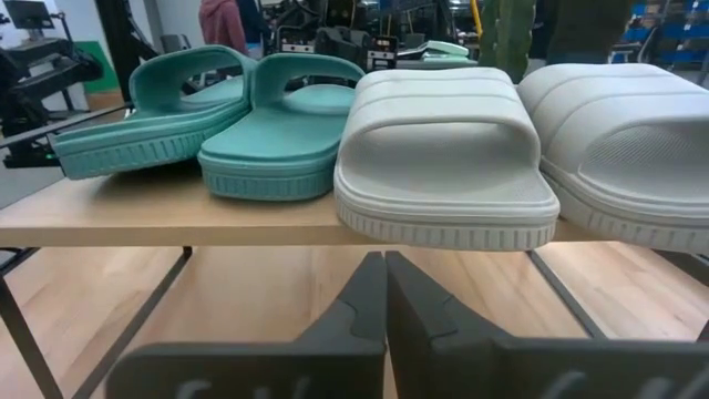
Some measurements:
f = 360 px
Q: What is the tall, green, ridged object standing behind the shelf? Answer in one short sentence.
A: It looks like a cactus.
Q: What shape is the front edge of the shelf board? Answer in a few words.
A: Long and straight
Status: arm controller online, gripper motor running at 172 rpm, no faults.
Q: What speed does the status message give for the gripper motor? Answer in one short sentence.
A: The gripper motor is running at 172 rpm.
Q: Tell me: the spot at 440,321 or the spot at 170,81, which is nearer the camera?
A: The spot at 440,321.
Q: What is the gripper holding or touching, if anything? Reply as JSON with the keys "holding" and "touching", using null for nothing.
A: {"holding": null, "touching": null}
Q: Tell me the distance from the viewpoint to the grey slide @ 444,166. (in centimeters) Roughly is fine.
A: Estimated at 17 cm.
